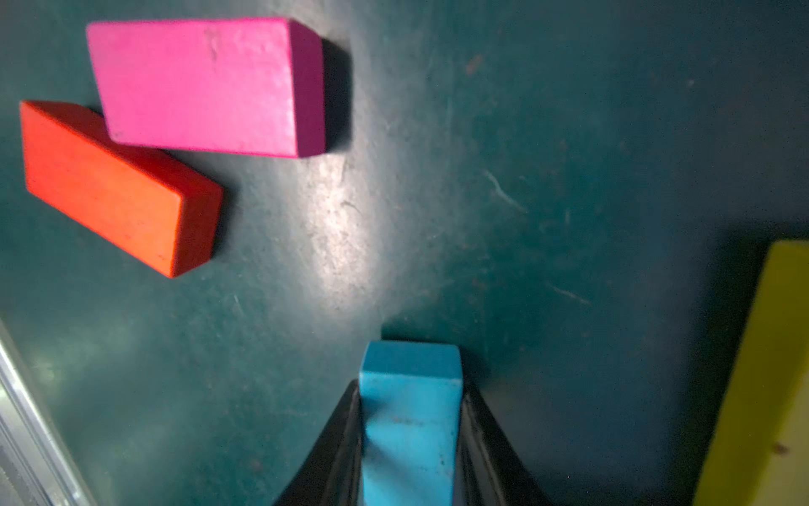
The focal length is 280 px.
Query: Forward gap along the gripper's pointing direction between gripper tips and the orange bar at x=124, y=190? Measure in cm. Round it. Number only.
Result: 2
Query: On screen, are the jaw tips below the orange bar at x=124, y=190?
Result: yes
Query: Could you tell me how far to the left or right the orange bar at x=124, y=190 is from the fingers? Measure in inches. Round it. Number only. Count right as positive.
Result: -3
